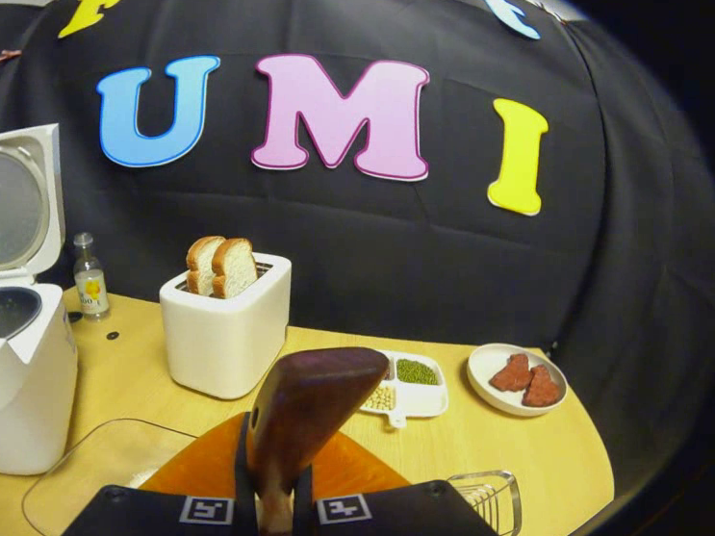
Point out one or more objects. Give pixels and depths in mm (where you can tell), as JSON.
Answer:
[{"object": "white toaster", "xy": [225, 334], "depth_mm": 314}, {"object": "small bottle", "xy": [89, 276], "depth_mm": 411}, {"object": "clear glass dish", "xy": [105, 465]}, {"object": "wire basket", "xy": [488, 496]}, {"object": "wooden spoon", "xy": [313, 398], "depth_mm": 67}]

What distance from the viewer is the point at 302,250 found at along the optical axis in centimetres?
62.4

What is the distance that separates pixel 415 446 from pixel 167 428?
0.303 metres

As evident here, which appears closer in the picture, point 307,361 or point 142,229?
point 307,361

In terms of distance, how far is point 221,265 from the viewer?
328 mm

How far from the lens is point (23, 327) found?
164mm

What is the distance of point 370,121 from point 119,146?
0.545 m

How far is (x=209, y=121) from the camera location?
0.513 m

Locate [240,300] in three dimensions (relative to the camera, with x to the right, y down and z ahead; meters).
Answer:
(-0.128, 0.041, 0.322)

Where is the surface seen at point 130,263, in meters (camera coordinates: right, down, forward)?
(-0.517, -0.019, 0.576)

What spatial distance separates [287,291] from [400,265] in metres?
0.285

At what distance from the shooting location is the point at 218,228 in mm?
589

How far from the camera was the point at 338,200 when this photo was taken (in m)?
0.601

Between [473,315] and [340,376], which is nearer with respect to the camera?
[340,376]

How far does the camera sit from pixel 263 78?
0.500 meters

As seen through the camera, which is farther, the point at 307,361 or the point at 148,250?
the point at 148,250

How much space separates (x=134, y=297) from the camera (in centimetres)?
60.2

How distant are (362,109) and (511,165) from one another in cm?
36.3
